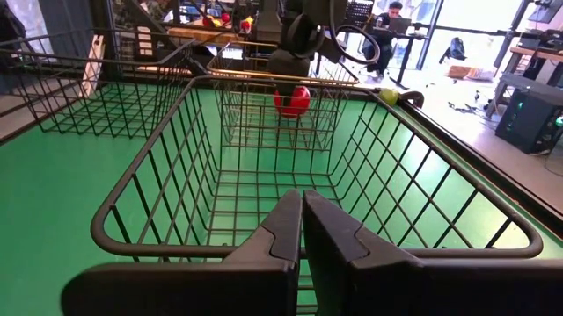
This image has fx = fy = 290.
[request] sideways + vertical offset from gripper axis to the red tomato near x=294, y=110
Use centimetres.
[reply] 1.3 cm to the right / 4.6 cm down.
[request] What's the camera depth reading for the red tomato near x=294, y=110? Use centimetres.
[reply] 51.7 cm.
